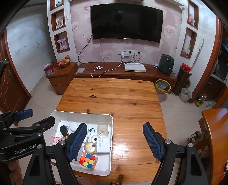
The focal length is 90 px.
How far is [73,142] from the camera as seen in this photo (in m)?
0.079

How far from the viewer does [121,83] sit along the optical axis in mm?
614

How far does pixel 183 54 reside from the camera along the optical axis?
3.481 feet

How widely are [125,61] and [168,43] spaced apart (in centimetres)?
87.8

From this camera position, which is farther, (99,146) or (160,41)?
(160,41)

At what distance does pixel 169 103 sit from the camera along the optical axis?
1.311 metres

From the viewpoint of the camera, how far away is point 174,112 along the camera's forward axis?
3.910 ft

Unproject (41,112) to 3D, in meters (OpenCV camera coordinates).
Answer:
(-1.350, 0.217, 1.183)

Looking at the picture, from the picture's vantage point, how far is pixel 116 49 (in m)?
1.286

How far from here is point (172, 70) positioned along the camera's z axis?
4.431ft

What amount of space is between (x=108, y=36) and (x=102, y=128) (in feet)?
4.220

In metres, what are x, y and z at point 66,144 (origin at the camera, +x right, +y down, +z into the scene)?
(-0.051, 0.045, 0.072)

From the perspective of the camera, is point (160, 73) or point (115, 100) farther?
point (160, 73)

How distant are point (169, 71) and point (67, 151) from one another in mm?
1550

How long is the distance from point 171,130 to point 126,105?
3.180 feet

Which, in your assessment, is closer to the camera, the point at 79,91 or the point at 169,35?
the point at 79,91

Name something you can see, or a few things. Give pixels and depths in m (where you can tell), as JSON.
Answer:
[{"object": "cube", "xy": [88, 160], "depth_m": 0.258}, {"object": "tray", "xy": [111, 144]}]

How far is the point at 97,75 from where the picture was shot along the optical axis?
1.233 meters
